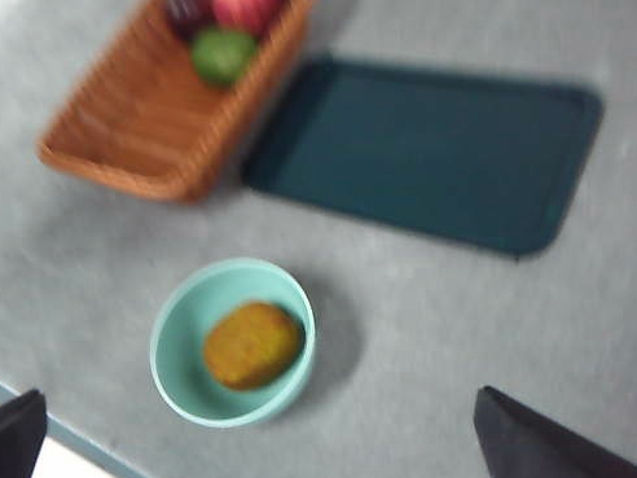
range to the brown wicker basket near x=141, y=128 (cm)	59.7
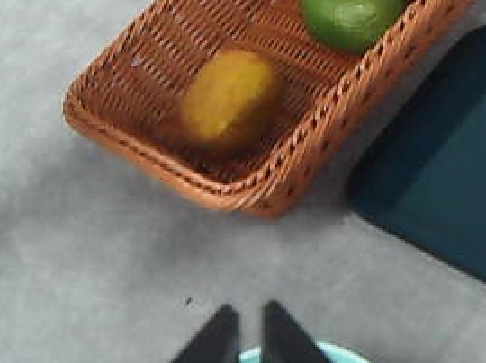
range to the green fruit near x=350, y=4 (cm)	50.0
